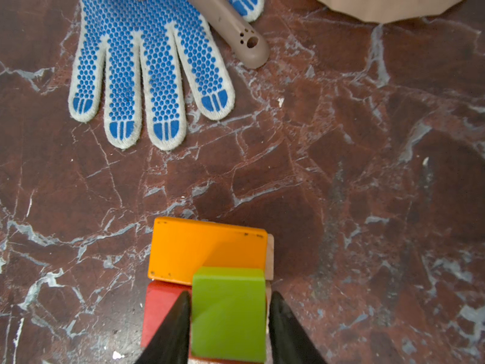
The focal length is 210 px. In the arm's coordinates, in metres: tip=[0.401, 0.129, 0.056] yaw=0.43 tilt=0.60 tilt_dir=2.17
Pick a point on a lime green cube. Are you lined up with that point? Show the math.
Lime green cube: pixel (229, 315)
Spot straight below the gripper: (225, 300)
Gap right in the picture ≈ 0.004 m
Gap up in the picture ≈ -0.002 m
Picture right, in the arm's axes = (cos(yaw), sin(yaw)) = (cos(0.43), sin(0.43)) = (0.909, 0.417)
Picture up, in the arm's axes = (-sin(yaw), cos(yaw)) = (-0.417, 0.909)
Move = gap right · picture right + gap up · picture up = 0.004 · (0.909, 0.417) + (-0.002) · (-0.417, 0.909) = (0.004, 0.000) m
Goal = tip + move = (0.401, 0.129) + (0.004, 0.000) = (0.405, 0.129) m
Length of the move = √(0.004² + 0.000²) = 0.004 m
Lined up (within 0.02 m)? 0.004 < 0.02, so yes
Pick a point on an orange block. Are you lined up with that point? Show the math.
Orange block: pixel (208, 249)
Spot straight below the gripper: (225, 300)
Gap right in the picture ≈ -0.008 m
Gap up in the picture ≈ 0.020 m
Picture right, in the arm's axes = (cos(yaw), sin(yaw)) = (cos(0.43), sin(0.43)) = (0.909, 0.417)
Picture up, in the arm's axes = (-sin(yaw), cos(yaw)) = (-0.417, 0.909)
Move = gap right · picture right + gap up · picture up = -0.008 · (0.909, 0.417) + 0.020 · (-0.417, 0.909) = (-0.016, 0.015) m
Goal = tip + move = (0.401, 0.129) + (-0.016, 0.015) = (0.385, 0.144) m
Length of the move = √((-0.016)² + 0.015²) = 0.022 m
Lined up (within 0.02 m)? 0.022 ≥ 0.02, so no
